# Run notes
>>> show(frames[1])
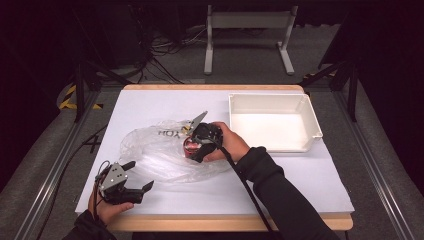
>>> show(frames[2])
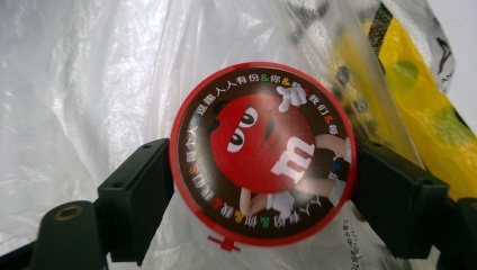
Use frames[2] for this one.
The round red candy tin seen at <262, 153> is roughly 5.5 cm across.
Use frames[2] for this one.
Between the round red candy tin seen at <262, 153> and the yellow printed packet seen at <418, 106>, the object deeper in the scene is the yellow printed packet.
